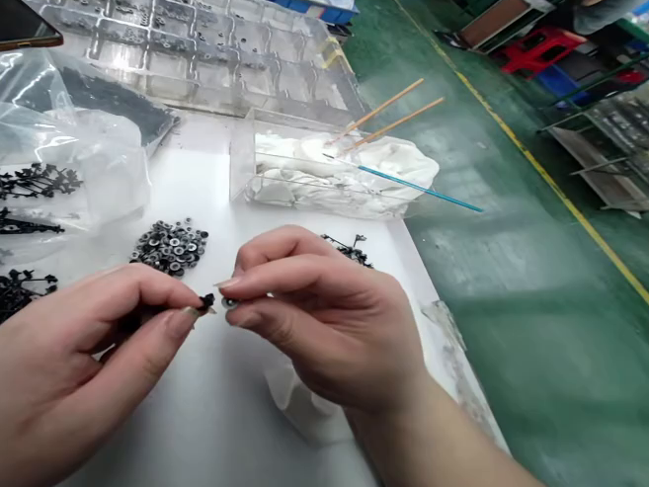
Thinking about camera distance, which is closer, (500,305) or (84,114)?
(84,114)

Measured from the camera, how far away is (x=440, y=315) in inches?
15.84

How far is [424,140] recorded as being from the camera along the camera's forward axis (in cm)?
251.5

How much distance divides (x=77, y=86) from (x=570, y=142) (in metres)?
4.336

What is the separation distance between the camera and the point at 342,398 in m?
0.173

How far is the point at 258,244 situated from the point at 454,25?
15.635 feet

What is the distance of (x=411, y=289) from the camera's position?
1.253 feet

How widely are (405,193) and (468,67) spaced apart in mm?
4125

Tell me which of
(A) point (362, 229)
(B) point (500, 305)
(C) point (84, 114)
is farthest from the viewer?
(B) point (500, 305)

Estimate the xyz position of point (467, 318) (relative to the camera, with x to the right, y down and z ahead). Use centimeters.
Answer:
(60.4, 43.9, 184.5)

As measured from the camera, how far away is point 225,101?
32.2cm

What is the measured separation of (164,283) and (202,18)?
51.6 cm

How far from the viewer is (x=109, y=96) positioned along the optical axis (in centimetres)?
21.0

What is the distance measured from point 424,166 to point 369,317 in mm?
267

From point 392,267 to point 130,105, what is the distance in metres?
0.344

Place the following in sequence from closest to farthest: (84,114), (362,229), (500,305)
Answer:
(84,114) < (362,229) < (500,305)

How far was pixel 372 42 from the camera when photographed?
2530 millimetres

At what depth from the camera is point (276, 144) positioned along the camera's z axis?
317mm

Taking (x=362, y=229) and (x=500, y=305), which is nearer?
(x=362, y=229)

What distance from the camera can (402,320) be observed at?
17.1 centimetres

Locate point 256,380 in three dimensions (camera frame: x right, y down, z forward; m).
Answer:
(-0.051, 0.128, 0.240)

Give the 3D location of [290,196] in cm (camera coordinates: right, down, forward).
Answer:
(-3.3, -6.1, 30.4)
